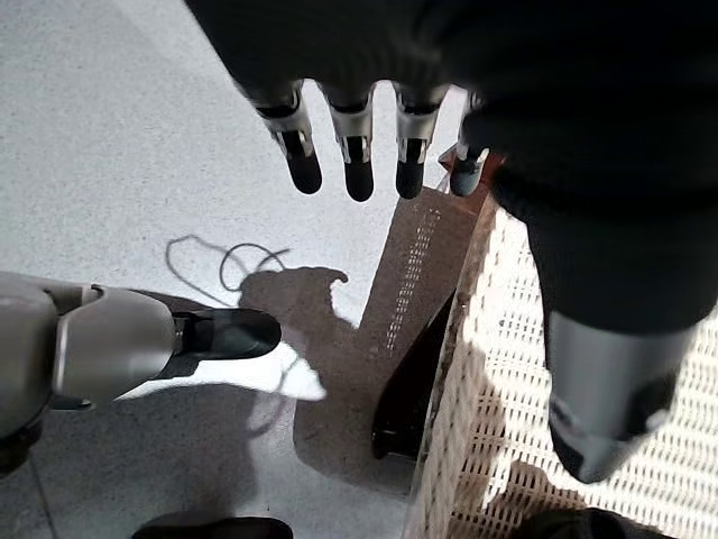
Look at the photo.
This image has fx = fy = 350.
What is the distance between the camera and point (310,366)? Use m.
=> Around 0.528 m.
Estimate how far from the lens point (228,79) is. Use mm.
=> Looks like 547 mm.
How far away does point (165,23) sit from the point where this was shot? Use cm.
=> The depth is 53.2 cm.
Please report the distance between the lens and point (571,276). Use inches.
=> Point (571,276) sits about 2.5 in away.
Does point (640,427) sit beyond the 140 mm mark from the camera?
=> No
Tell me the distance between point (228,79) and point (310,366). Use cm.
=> Around 46.1 cm.
